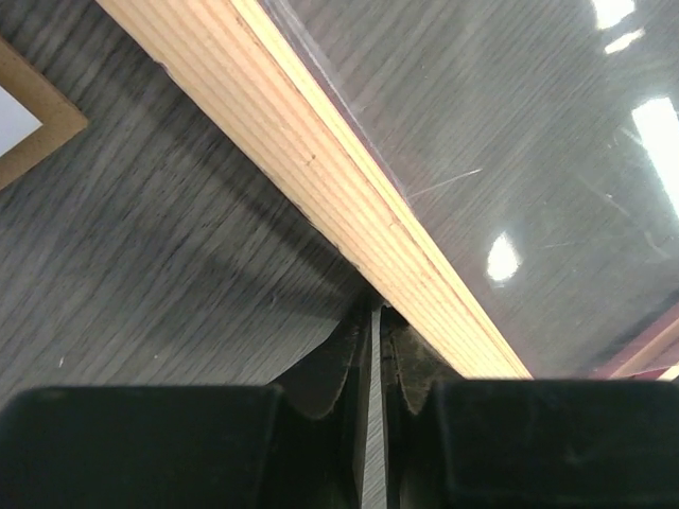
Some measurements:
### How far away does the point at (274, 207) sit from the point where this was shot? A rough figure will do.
5 inches

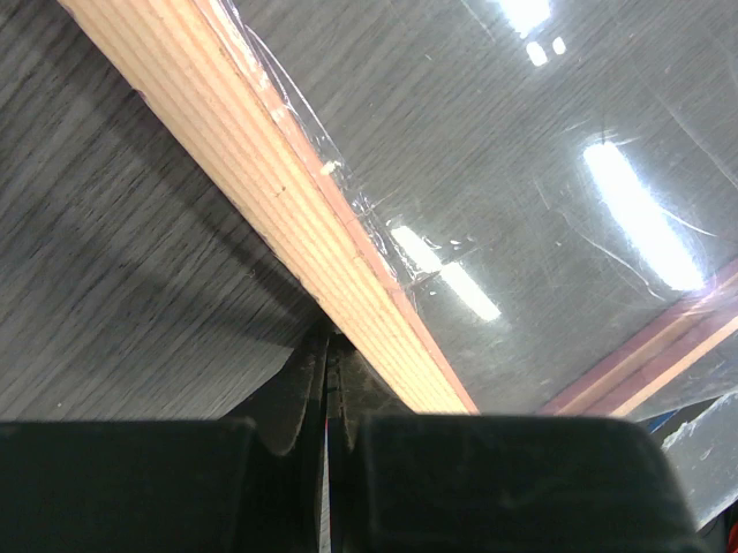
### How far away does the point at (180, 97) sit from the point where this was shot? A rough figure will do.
3 inches

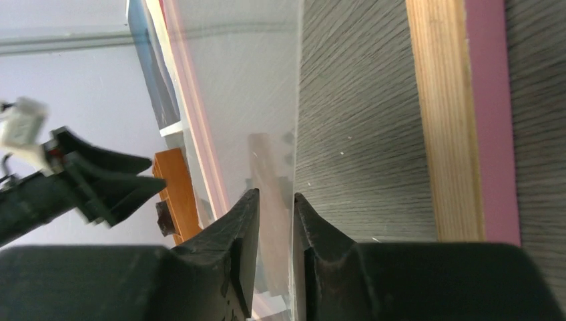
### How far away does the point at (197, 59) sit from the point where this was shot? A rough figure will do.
12 inches

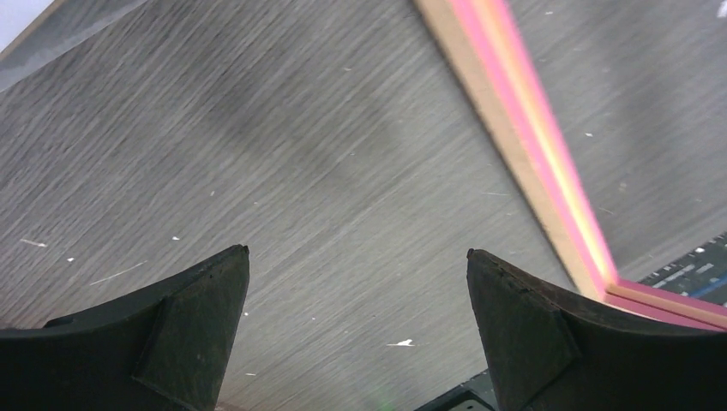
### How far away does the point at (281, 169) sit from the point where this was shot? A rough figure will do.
7 inches

